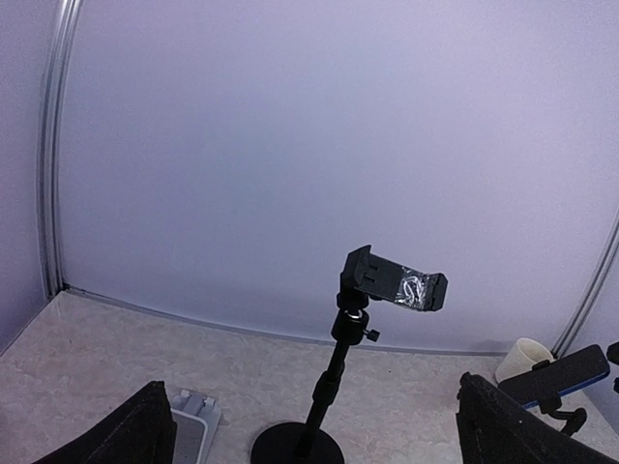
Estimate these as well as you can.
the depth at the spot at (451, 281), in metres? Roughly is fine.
It's 0.60 metres away.
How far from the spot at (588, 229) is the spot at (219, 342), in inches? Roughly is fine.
32 inches
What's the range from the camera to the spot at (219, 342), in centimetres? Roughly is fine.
It's 52 centimetres away.
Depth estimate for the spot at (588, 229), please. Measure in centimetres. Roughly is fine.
Looks like 60 centimetres.
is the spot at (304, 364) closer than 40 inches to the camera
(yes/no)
yes
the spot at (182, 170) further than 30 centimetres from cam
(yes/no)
yes
